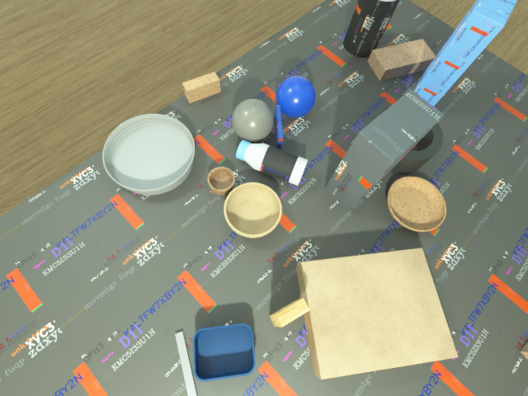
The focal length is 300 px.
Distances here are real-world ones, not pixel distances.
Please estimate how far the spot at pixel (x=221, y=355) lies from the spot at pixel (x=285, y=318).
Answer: approximately 12 cm
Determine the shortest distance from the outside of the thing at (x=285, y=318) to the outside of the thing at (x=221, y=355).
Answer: approximately 3 cm
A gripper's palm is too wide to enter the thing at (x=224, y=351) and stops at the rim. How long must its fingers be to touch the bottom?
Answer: approximately 3 cm
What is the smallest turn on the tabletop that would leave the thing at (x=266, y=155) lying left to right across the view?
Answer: approximately 22°
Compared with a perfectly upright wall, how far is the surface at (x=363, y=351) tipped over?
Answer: approximately 90°
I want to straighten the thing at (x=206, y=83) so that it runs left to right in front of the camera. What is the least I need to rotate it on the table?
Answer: approximately 29°
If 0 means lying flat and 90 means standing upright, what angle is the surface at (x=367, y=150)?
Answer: approximately 90°
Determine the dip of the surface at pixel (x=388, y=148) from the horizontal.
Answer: approximately 0°
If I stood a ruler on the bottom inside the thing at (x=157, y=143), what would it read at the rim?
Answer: approximately 2 cm
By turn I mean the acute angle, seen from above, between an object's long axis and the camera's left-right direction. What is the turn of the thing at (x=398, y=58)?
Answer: approximately 20°
